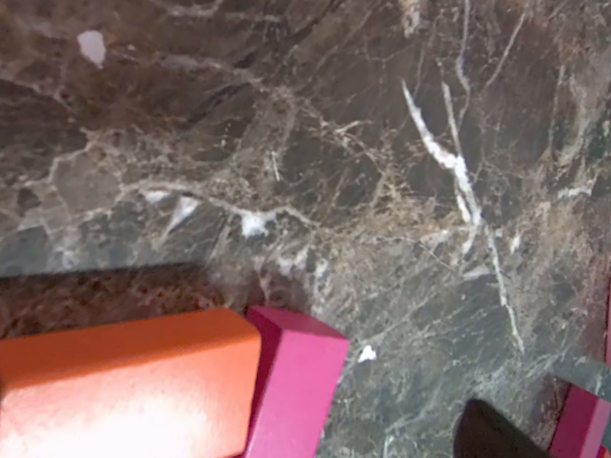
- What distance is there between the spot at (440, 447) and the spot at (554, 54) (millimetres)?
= 166
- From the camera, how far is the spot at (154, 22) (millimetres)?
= 98
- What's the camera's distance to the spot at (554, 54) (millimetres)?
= 235
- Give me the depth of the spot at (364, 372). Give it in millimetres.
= 189
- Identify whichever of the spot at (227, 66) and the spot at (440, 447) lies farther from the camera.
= spot at (440, 447)
